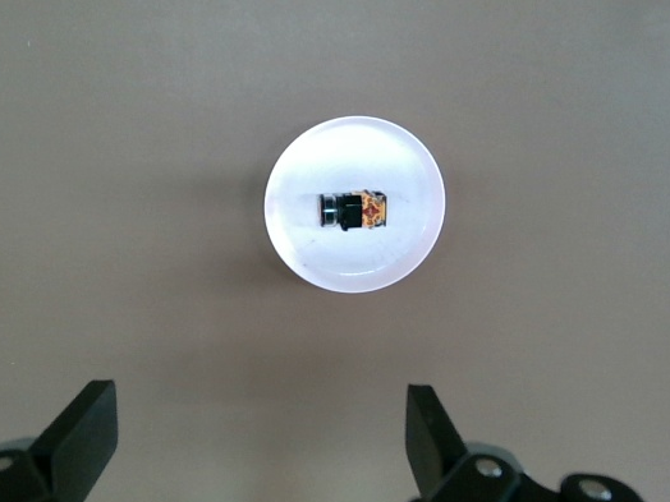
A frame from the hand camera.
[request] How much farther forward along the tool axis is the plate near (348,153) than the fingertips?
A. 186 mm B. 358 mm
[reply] B
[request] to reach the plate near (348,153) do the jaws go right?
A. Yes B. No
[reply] A
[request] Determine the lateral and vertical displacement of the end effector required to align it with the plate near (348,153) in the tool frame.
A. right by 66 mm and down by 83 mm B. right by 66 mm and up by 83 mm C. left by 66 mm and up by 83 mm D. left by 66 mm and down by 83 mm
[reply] B
